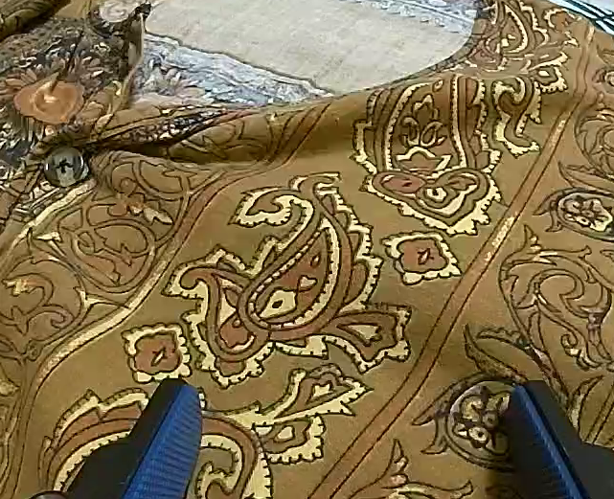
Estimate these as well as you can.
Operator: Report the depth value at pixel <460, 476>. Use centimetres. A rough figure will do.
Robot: 11cm
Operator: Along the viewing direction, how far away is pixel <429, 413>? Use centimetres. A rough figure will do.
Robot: 12cm
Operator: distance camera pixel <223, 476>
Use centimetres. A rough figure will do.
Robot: 11cm
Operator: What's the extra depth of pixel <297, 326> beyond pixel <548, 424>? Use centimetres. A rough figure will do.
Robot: 4cm
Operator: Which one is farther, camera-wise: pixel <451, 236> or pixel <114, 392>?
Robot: pixel <451, 236>
